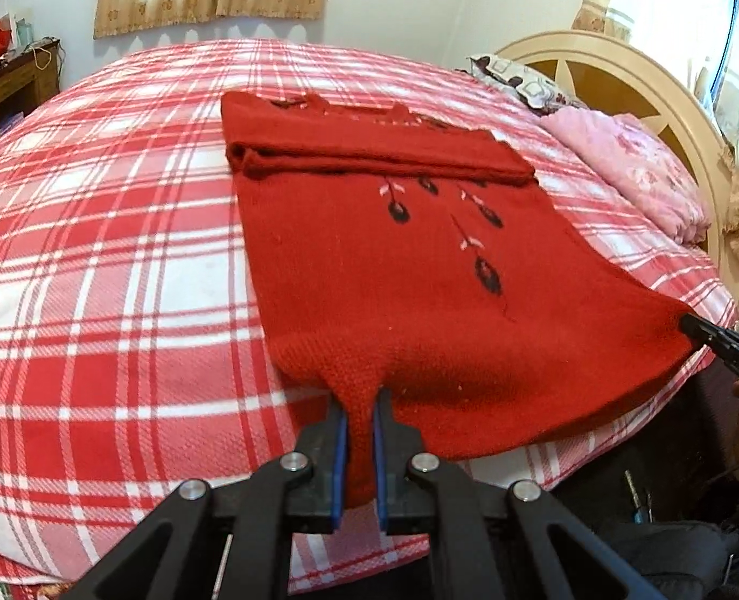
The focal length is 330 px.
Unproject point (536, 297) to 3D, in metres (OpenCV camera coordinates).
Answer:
(0.117, -0.003, 0.210)

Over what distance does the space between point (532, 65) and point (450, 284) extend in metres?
1.655

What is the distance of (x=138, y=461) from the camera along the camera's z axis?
107mm

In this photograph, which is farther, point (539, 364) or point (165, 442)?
point (539, 364)

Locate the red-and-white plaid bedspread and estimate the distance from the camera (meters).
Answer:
(100, 270), 0.154 meters

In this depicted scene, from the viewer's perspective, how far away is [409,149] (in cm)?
30.1

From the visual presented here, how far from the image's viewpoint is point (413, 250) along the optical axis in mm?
211

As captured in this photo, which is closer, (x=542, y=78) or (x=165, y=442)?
(x=165, y=442)

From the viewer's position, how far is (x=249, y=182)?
229mm

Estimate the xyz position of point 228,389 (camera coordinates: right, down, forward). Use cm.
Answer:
(-6.6, 4.2, 14.1)

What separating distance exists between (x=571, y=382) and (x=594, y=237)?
255 mm

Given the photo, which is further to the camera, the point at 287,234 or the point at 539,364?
the point at 287,234

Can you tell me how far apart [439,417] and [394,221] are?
0.143 meters

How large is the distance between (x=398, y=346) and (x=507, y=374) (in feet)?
0.209

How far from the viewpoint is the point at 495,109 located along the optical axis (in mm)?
688

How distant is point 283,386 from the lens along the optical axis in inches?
5.87

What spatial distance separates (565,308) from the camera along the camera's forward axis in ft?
0.688

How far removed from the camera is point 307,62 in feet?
2.057
